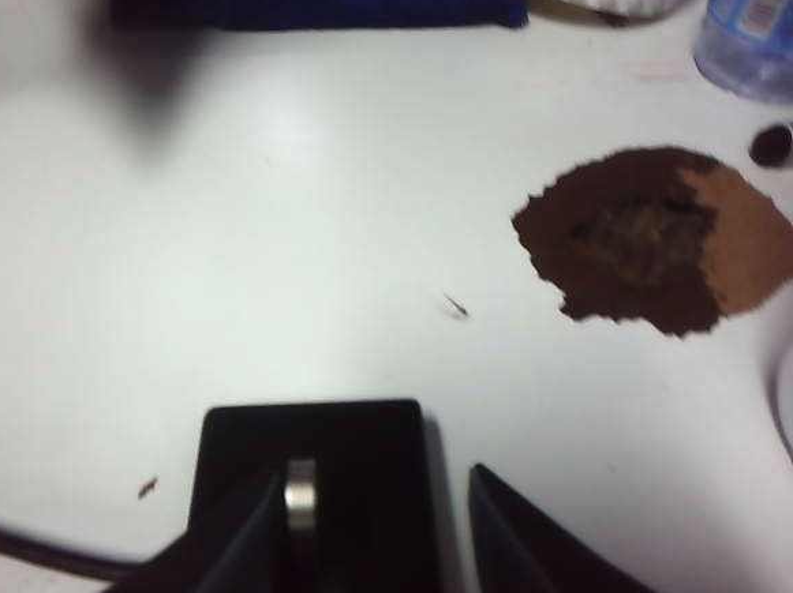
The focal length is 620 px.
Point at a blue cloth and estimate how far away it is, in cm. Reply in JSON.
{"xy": [227, 17], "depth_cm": 30.9}
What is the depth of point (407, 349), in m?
0.174
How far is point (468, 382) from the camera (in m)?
0.167
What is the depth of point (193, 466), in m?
0.151
